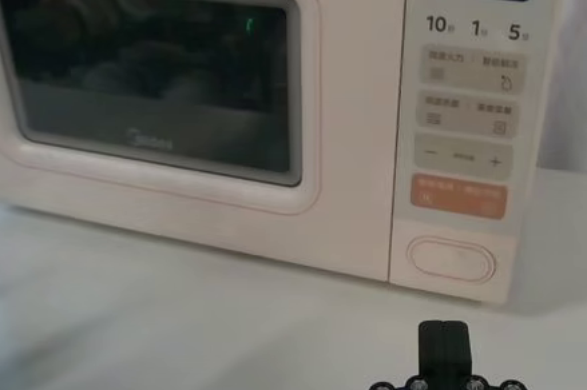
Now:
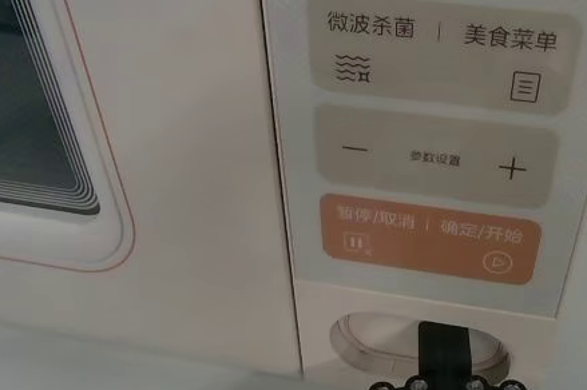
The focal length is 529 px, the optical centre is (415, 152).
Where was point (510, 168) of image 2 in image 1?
[494, 161]
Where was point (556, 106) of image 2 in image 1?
[512, 135]
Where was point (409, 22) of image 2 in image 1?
[457, 101]
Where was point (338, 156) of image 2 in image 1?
[423, 155]
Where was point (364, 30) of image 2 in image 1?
[439, 103]
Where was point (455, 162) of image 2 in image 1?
[471, 158]
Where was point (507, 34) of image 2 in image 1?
[493, 107]
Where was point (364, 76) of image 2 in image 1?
[437, 122]
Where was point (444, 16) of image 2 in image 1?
[470, 100]
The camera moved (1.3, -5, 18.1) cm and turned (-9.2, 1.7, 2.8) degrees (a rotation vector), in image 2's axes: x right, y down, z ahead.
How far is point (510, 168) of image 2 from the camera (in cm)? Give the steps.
Same point in image 1: (494, 161)
Lens distortion: small
Without the rotation = (494, 161) rotated by (9.2, -1.7, -2.8) degrees = (477, 72)
Parallax in y = 72 − 168 = -96 px
Pixels from centre = 72 − 152 = -80 px
Depth = (focal length × move down − pixels from centre × move ahead) ÷ parallax = (529 × (-5) − (-80) × 18.1) ÷ (-96) = (-2645 − (-1448)) ÷ (-96) = -1197 ÷ (-96) = 12.5 cm
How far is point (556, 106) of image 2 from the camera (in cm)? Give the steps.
Same point in image 1: (512, 135)
Lens distortion: small
Without the rotation = (512, 135) rotated by (9.2, -1.7, -2.8) degrees = (494, 45)
Parallax in x = 494 − 556 = -62 px
Pixels from centre = 494 − 415 = 79 px
Depth = (focal length × move right − pixels from centre × move ahead) ÷ parallax = (529 × 1.3 − 79 × 18.1) ÷ (-62) = (687.7 − 1429.9) ÷ (-62) = -742.2 ÷ (-62) = 12.0 cm
